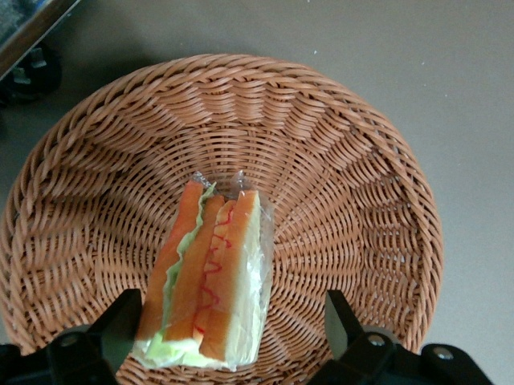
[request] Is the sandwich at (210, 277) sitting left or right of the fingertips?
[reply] Left
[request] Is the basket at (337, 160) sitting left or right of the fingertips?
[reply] Right
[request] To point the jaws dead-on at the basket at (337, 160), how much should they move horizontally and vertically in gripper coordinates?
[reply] Right 0.071 m, up 0.067 m
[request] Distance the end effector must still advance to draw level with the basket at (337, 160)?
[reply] ~0.081 m
